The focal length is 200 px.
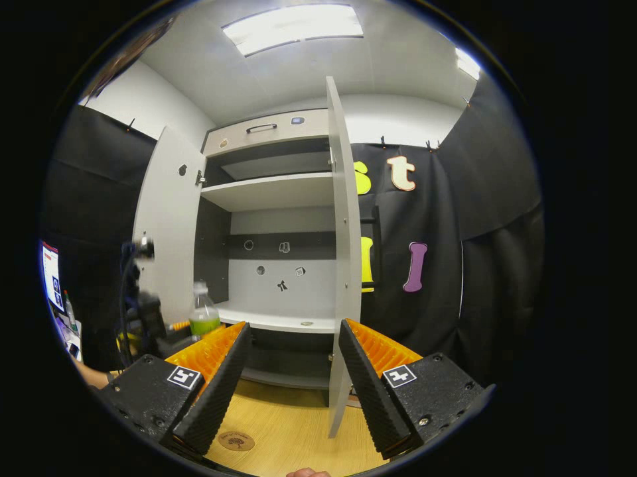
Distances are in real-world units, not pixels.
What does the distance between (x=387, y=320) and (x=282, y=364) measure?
2.261ft

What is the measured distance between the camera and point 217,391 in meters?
0.055

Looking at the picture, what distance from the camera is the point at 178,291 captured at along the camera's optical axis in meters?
0.473

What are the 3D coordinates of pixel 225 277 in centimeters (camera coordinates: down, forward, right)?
(18.2, 75.3, -38.2)

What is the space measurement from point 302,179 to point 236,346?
19.45 inches

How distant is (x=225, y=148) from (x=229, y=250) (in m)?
0.496

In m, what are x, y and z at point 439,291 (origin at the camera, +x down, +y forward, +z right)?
(0.330, 0.976, 0.738)

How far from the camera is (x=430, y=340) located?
94.1 centimetres

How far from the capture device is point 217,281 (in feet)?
2.281

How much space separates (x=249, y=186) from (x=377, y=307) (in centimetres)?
91.0

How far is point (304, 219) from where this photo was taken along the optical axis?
0.777 meters

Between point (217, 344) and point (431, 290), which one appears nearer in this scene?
point (217, 344)

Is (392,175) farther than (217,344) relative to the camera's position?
Yes

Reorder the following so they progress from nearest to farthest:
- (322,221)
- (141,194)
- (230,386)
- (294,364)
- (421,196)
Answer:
(230,386) < (141,194) < (294,364) < (322,221) < (421,196)

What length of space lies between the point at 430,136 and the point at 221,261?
1644 mm

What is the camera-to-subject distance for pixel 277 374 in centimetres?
45.5

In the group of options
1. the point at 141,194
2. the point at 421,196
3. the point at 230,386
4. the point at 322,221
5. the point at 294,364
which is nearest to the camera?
the point at 230,386

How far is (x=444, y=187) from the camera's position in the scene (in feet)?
3.385

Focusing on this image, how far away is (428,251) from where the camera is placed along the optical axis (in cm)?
101.8

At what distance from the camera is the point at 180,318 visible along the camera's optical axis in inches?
17.88

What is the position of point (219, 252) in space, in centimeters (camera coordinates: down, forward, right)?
(5.7, 72.9, -38.8)

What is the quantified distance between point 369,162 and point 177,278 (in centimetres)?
117.4

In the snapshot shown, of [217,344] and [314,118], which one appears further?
[314,118]
